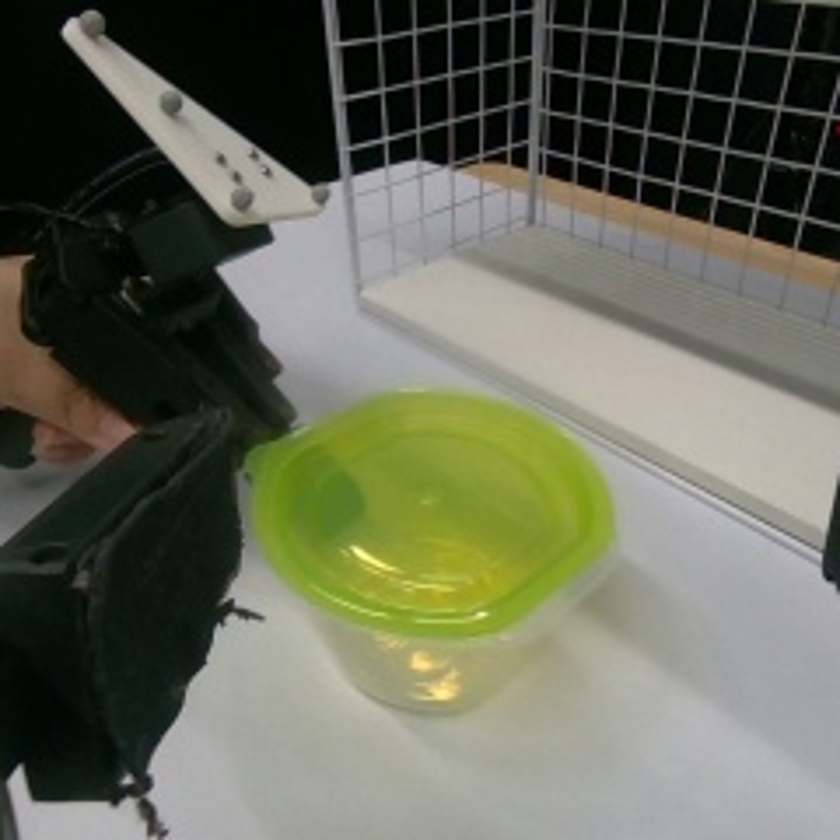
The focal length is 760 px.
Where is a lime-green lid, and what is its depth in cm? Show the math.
Pixel: (435, 509)
Opposite edges: (253, 514), (610, 514)
Size in the image = 610 - 253 = 357 px
True size ~ 10.4 cm
Distance = focal length * true size / size in the image = 760 * 10.4 / 357 = 22.1 cm
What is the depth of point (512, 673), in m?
0.249
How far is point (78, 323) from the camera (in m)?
0.243
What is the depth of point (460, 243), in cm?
50.4
